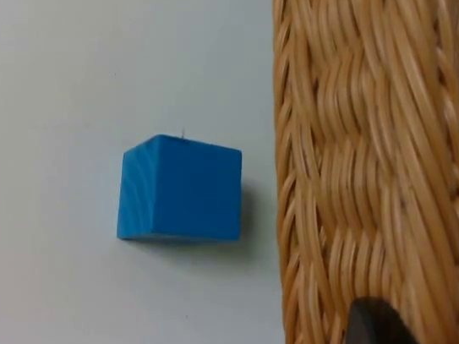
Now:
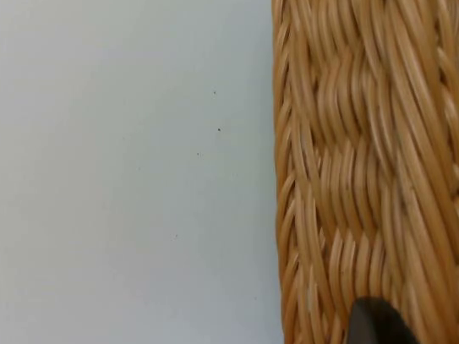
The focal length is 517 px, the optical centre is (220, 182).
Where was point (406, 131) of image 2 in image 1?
moved
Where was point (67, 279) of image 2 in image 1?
out of view
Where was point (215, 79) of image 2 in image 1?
out of view
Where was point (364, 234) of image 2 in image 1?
moved
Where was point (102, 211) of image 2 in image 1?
out of view
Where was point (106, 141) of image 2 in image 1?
out of view
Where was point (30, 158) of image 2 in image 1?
out of view
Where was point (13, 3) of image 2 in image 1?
out of view
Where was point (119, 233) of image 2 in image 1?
out of view
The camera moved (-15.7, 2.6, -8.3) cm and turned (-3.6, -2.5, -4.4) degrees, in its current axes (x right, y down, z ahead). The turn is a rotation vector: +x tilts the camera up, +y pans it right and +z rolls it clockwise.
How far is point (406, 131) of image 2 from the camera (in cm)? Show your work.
Same point in image 1: it moved, so can't triangulate
Depth by eye ≈ 11.0 cm
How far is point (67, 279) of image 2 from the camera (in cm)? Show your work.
Same point in image 1: out of view, so can't triangulate
Depth by eye ≈ 27.6 cm
